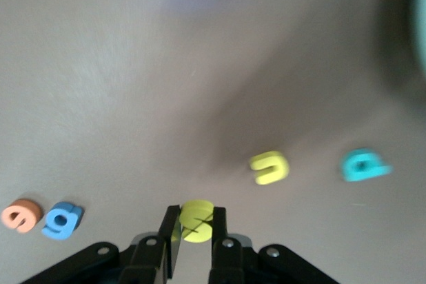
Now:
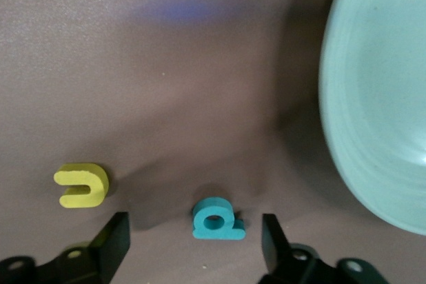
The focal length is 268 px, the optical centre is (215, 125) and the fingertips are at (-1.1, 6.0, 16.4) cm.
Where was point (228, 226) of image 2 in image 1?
[373, 166]
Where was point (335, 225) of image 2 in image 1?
out of view
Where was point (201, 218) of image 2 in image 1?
[348, 166]
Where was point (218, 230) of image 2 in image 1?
[365, 171]
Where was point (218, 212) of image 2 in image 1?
[361, 158]
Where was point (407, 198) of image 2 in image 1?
out of view
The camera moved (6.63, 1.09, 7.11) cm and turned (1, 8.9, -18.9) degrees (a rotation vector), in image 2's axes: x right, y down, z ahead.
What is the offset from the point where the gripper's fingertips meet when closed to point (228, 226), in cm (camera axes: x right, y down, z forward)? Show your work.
Same point in image 1: (373, 166)
Lens distortion: small
Without the rotation = (373, 166) rotated by (-1, -8.9, 18.9) degrees = (302, 207)
Shift in x = 302 − 228 = 74 px
Pixels from centre = 302 − 215 = 87 px
Depth = (focal length × move right − pixels from centre × move ahead) ÷ shift = (268 × 6.63 − 87 × 7.11) ÷ 74 = (1776.84 − 618.57) ÷ 74 = 1158.27 ÷ 74 = 15.7 cm
Right of the camera = (x − centre x) × depth ÷ focal length = (228 − 215) × 15.7 ÷ 268 = 0.8 cm
Down from the camera = (y − centre y) × depth ÷ focal length = (226 − 125) × 15.7 ÷ 268 = 5.9 cm
From the fingertips = (right, down, depth) − fingertips = (0.8, 5.9, 15.7) − (-1.1, 6.0, 16.4) = (1.9, -0.1, -0.7) cm
Would the fingertips close on that exact spot? yes
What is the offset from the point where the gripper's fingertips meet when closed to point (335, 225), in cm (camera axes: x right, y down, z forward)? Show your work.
Same point in image 1: out of view, so can't triangulate
Depth by eye ≈ 17.0 cm
Right of the camera = (x − centre x) × depth ÷ focal length = (335 − 215) × 17.0 ÷ 268 = 7.6 cm
Down from the camera = (y − centre y) × depth ÷ focal length = (225 − 125) × 17.0 ÷ 268 = 6.3 cm
From the fingertips = (right, down, depth) − fingertips = (7.6, 6.3, 17.0) − (-1.1, 6.0, 16.4) = (8.7, 0.3, 0.6) cm
Would the fingertips close on that exact spot? no
